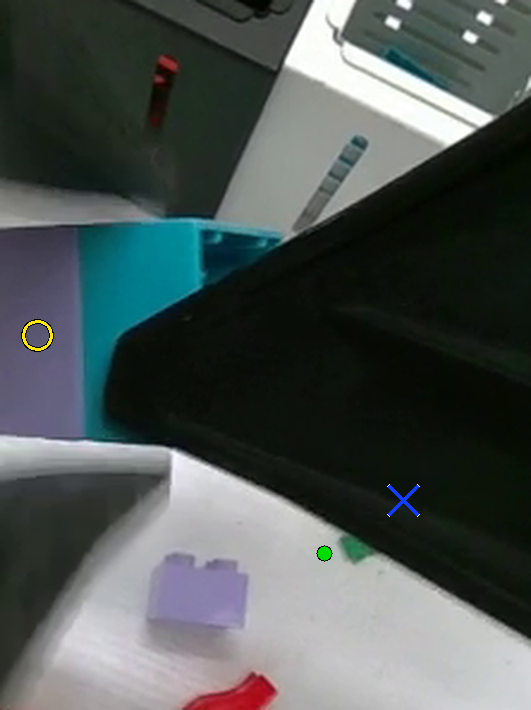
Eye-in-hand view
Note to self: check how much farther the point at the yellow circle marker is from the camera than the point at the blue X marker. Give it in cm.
2.8 cm.
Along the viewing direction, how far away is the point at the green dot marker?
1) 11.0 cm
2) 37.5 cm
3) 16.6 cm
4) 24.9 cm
2
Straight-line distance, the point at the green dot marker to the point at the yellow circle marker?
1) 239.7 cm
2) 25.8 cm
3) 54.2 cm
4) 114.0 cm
2
